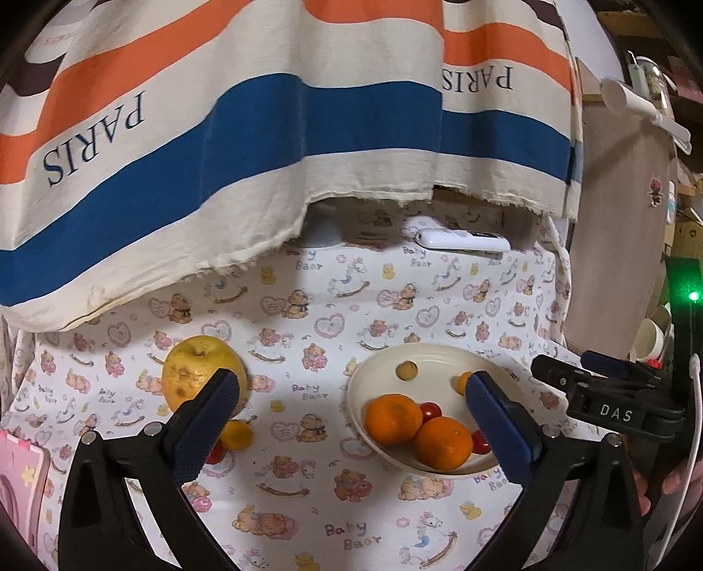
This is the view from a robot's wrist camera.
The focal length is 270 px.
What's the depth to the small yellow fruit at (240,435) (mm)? Roughly 198 mm.
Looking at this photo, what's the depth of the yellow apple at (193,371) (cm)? Roughly 19.6 cm.
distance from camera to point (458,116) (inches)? Roughly 11.3 in.
